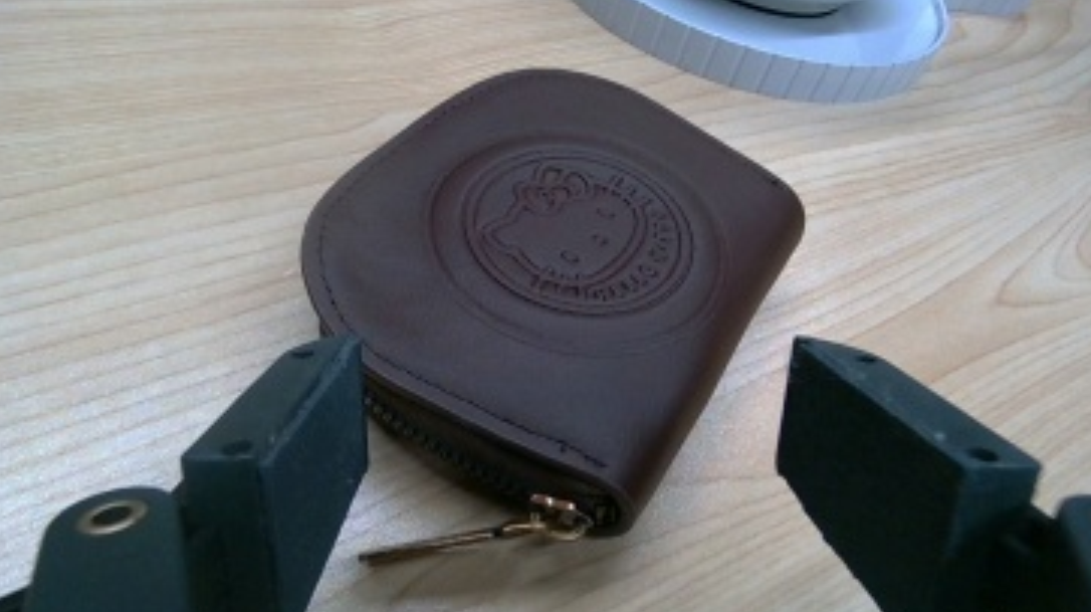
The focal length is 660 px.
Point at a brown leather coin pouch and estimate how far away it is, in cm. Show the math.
Position in the image: (550, 242)
Endpoints: (358, 166), (717, 382)
Size in pixels = √((717 − 358)² + (382 − 166)²) = 419 px
True size ≈ 8.7 cm
Distance from the camera = focal length × true size ÷ size in pixels = 660 × 8.7 ÷ 419 = 13.7 cm
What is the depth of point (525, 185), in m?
0.14
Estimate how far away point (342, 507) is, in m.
0.09
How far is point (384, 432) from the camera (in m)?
0.13
